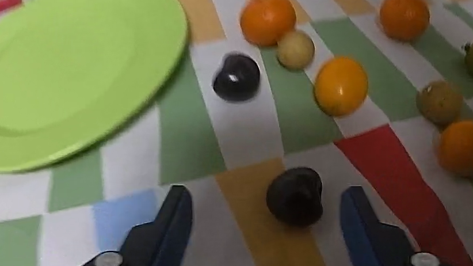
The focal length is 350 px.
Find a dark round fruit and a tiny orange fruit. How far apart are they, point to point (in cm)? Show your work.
Dark round fruit: pixel (236, 83), depth ≈ 20.5 cm
Tiny orange fruit: pixel (402, 15), depth ≈ 24.7 cm
Gap across the image ≈ 13.2 cm
Depth gap = 24.7 - 20.5 = 4.2 cm
Total distance = √(gap across the image² + depth gap²) = √(13.2² + 4.2²) = 13.9 cm
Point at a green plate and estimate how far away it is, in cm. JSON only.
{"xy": [60, 72], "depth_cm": 23.5}
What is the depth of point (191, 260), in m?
0.149
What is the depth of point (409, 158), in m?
0.188
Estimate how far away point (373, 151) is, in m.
0.192
